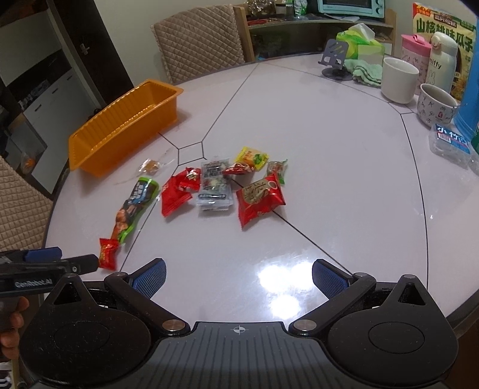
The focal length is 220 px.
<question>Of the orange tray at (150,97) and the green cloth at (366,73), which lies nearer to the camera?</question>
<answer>green cloth</answer>
